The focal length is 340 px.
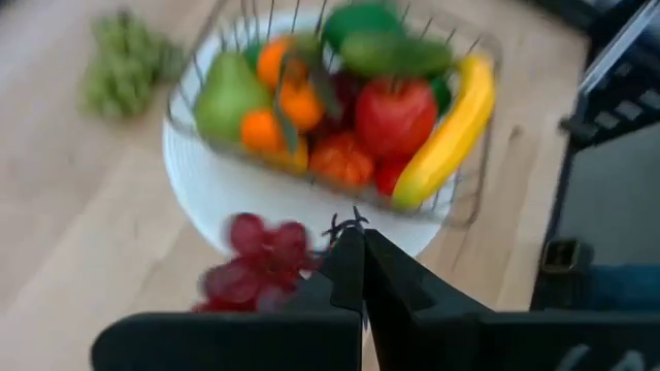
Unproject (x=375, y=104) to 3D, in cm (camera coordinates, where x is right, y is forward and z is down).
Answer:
(3.9, 30.4, -7.7)

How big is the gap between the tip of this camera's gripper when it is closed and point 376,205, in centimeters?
29.2

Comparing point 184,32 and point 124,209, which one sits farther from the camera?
point 184,32

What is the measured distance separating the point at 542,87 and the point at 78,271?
2.152 ft

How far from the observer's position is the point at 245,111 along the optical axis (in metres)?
0.27

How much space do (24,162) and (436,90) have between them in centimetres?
42.2

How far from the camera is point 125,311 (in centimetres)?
31.8

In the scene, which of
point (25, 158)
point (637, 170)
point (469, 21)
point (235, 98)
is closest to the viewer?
point (235, 98)

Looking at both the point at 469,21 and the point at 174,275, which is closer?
the point at 174,275

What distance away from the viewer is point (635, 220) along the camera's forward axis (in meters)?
1.66

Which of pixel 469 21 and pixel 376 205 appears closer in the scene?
pixel 376 205

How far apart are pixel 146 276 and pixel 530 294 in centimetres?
44.8

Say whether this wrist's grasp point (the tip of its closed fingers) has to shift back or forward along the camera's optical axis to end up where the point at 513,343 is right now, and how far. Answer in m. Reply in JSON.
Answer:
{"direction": "back", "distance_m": 0.075}

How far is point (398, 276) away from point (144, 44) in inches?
15.35

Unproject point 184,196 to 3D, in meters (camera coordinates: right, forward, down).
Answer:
(-0.159, 0.356, 0.008)

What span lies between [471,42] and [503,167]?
0.20m

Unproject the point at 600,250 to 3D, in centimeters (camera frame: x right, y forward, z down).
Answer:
(127.0, 156.3, 29.5)

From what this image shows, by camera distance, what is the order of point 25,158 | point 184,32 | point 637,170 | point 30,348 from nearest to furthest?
1. point 30,348
2. point 25,158
3. point 184,32
4. point 637,170

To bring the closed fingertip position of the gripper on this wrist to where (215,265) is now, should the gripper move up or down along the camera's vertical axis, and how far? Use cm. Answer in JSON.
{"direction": "down", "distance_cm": 6.1}

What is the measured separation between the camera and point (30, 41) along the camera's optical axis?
0.37 m

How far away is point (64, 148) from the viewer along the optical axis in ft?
1.13

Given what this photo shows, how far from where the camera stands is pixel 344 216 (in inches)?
15.30

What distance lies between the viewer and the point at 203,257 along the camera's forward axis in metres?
0.35

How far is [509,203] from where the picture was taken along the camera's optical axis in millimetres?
450

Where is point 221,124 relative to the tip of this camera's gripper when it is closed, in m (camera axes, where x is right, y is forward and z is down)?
(-0.101, 0.161, -0.072)

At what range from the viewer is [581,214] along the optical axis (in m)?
1.59

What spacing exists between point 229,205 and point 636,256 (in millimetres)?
2039
